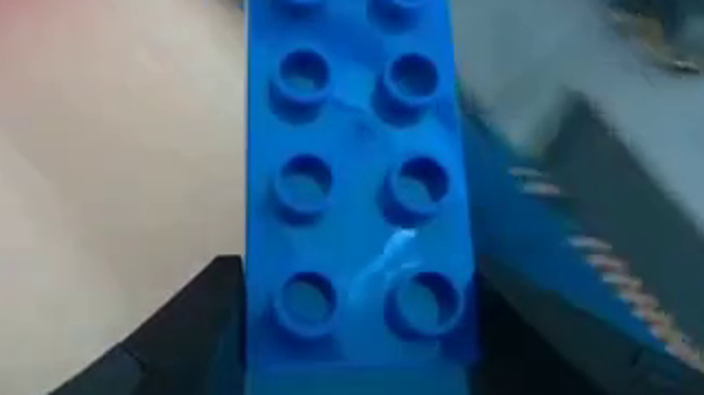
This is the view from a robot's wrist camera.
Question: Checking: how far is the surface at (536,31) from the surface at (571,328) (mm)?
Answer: 2113mm

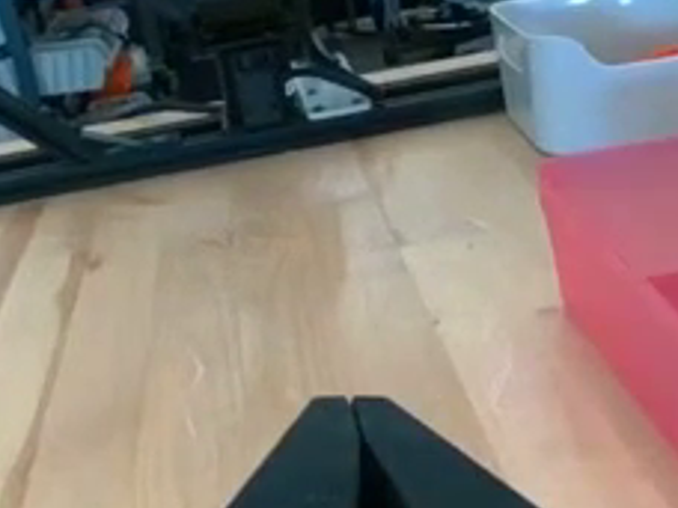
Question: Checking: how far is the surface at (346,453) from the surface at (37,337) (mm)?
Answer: 438mm

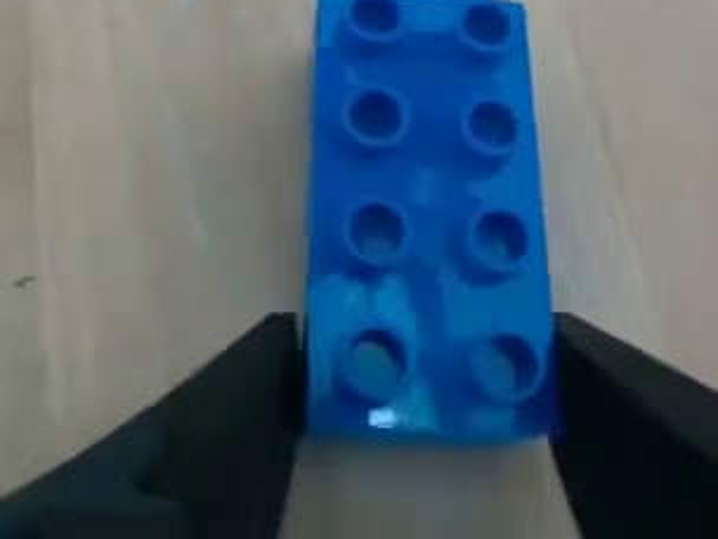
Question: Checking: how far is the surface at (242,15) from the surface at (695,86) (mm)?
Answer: 76mm

